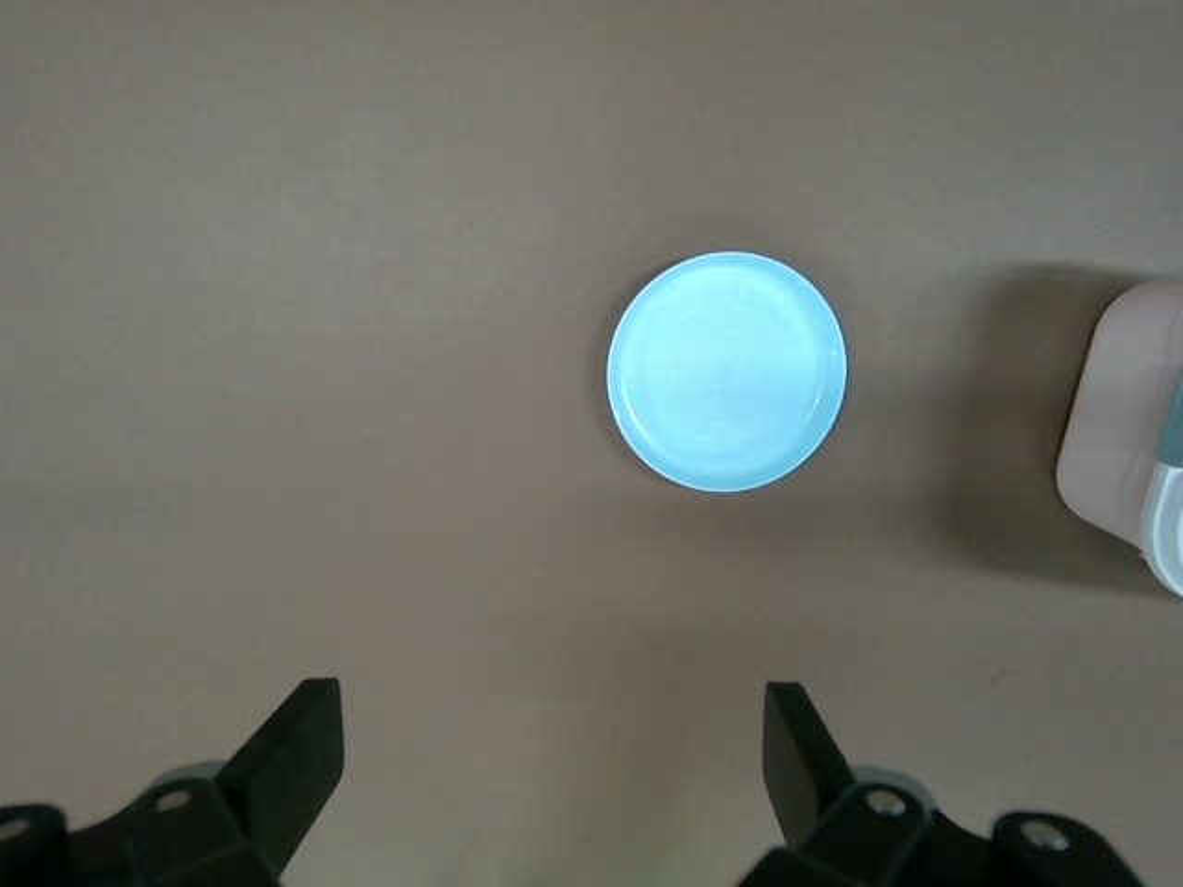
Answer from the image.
the light blue plate measured width: 18.4 cm.
